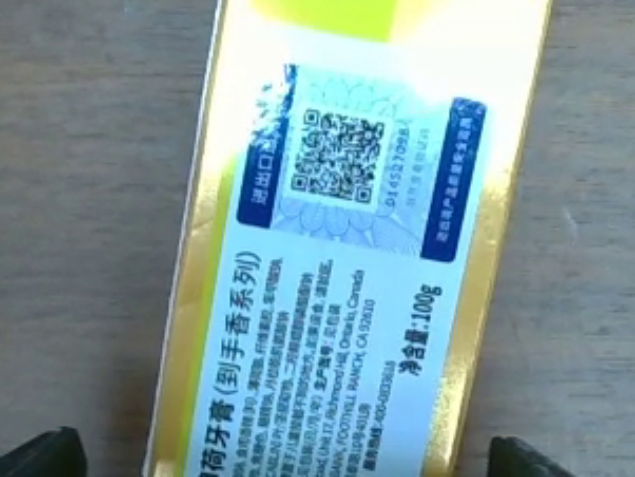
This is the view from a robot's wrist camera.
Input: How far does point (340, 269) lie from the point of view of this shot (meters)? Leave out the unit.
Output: 0.123
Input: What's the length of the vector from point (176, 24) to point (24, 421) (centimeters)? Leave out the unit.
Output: 8.5
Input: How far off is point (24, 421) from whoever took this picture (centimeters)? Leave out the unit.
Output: 16.6
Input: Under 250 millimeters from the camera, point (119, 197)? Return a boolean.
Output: True
